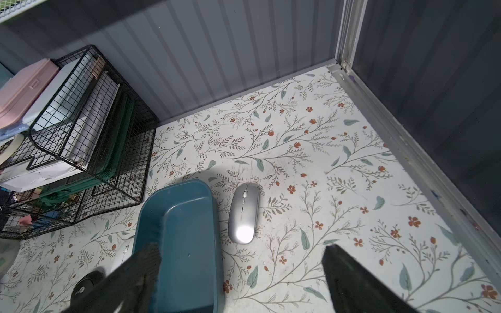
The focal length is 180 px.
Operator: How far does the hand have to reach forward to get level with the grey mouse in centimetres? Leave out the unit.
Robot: 19.4
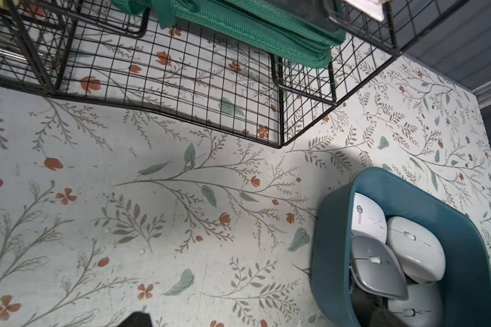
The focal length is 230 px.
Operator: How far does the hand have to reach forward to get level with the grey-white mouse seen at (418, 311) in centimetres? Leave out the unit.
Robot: 12.4
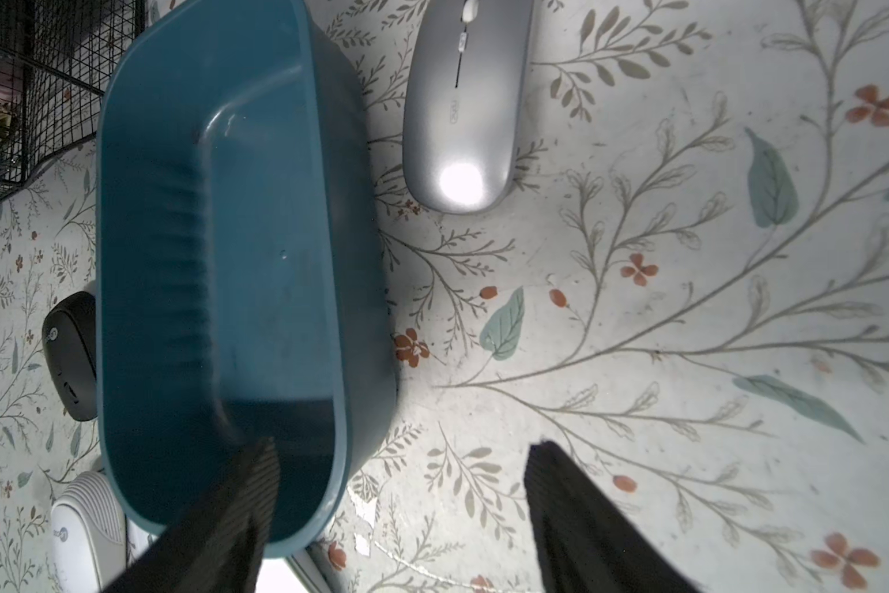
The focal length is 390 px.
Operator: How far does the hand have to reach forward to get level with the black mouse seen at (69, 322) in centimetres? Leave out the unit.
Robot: 18.4
